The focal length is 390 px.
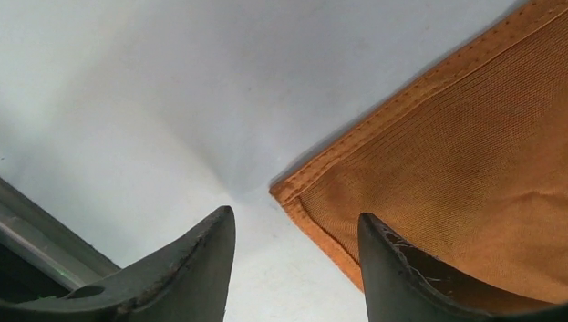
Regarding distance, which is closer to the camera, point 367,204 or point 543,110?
point 543,110

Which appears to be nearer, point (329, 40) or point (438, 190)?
point (329, 40)

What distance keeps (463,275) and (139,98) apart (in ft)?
0.384

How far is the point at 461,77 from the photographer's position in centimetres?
12.6

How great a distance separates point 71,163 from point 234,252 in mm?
74

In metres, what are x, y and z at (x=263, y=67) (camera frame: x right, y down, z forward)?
(-0.007, -0.031, 0.131)

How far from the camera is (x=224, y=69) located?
133 mm

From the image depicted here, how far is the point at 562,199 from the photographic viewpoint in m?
0.146

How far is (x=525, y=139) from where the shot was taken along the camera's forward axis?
135mm

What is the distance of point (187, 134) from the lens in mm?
147

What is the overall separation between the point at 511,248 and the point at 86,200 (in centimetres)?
18.1

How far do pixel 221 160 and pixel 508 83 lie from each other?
0.339ft

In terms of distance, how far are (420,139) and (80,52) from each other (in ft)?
0.395

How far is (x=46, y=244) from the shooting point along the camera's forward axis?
0.177 m

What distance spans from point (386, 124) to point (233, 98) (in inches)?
2.12

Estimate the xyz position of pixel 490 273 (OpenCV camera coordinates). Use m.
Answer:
(0.091, 0.050, 0.168)

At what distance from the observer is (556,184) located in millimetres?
143

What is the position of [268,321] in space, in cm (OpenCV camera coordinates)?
(-0.8, 8.2, 19.8)

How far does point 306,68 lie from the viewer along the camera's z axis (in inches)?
5.11

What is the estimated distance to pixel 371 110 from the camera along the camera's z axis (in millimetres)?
135

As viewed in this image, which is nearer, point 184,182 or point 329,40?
point 329,40

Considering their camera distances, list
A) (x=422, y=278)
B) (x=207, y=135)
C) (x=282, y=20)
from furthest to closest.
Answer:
1. (x=207, y=135)
2. (x=282, y=20)
3. (x=422, y=278)

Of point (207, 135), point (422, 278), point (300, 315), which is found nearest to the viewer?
point (422, 278)
